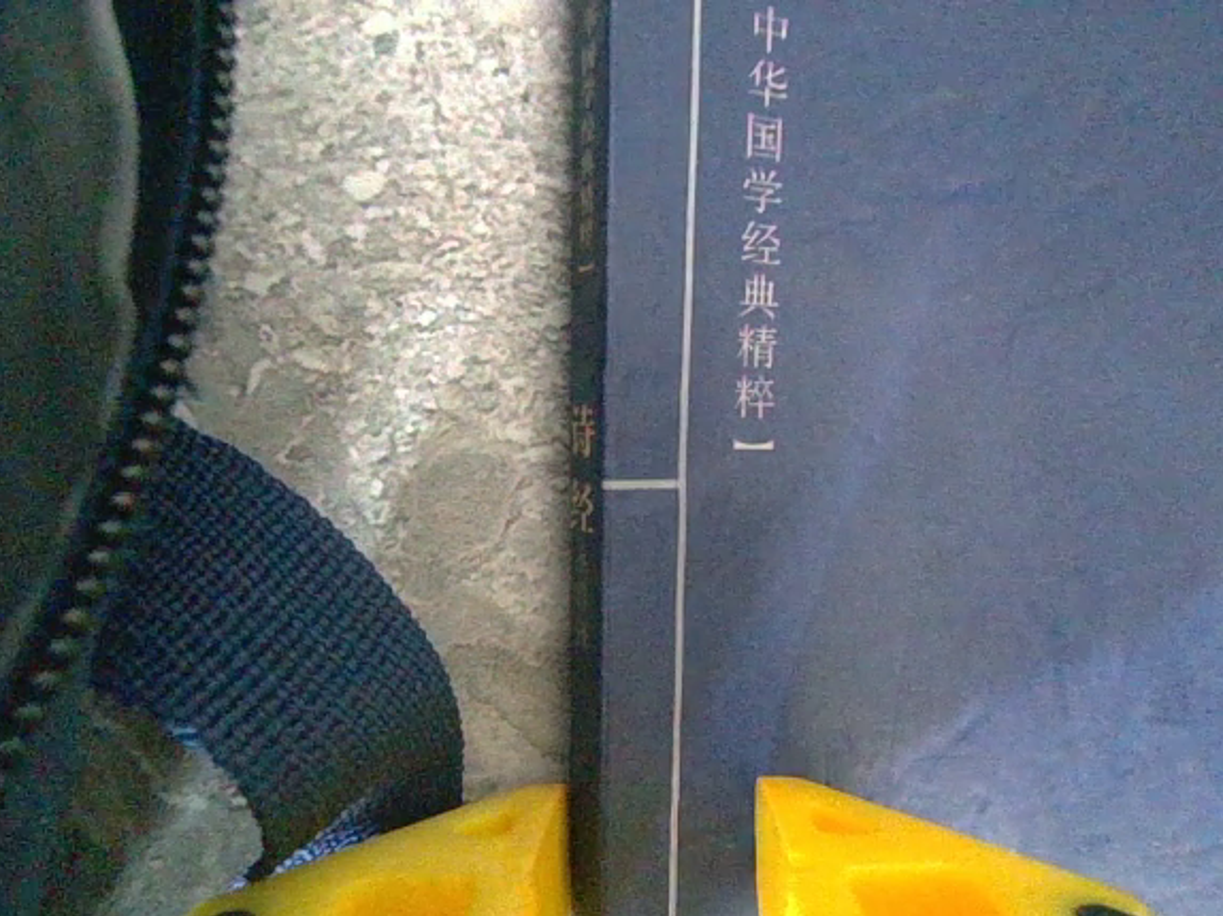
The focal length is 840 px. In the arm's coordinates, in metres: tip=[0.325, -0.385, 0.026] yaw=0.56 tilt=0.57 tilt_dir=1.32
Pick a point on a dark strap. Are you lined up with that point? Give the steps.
Dark strap: at (273, 640)
Spot straight below the gripper: (657, 826)
Gap right in the picture ≈ -0.038 m
Gap up in the picture ≈ 0.026 m
Picture right, in the arm's axes = (cos(yaw), sin(yaw)) = (cos(0.56), sin(0.56)) = (0.847, 0.531)
Picture up, in the arm's axes = (-sin(yaw), cos(yaw)) = (-0.531, 0.847)
Move = gap right × picture right + gap up × picture up = -0.038 × (0.847, 0.531) + 0.026 × (-0.531, 0.847) = (-0.046, 0.002) m
Target = tip + move = (0.325, -0.385) + (-0.046, 0.002) = (0.279, -0.383) m
Distance to move = √((-0.046)² + 0.002²) = 0.046 m
Lined up (within 0.02 m)? 0.046 ≥ 0.02, so no
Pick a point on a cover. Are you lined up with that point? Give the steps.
Cover: at (976, 427)
Spot straight below the gripper: (657, 826)
Gap right in the picture ≈ 0.043 m
Gap up in the picture ≈ 0.045 m
Picture right, in the arm's axes = (cos(yaw), sin(yaw)) = (cos(0.56), sin(0.56)) = (0.847, 0.531)
Picture up, in the arm's axes = (-sin(yaw), cos(yaw)) = (-0.531, 0.847)
Move = gap right × picture right + gap up × picture up = 0.043 × (0.847, 0.531) + 0.045 × (-0.531, 0.847) = (0.013, 0.061) m
Target = tip + move = (0.325, -0.385) + (0.013, 0.061) = (0.338, -0.324) m
Distance to move = √(0.013² + 0.061²) = 0.062 m
Lined up (within 0.02 m)? 0.062 ≥ 0.02, so no
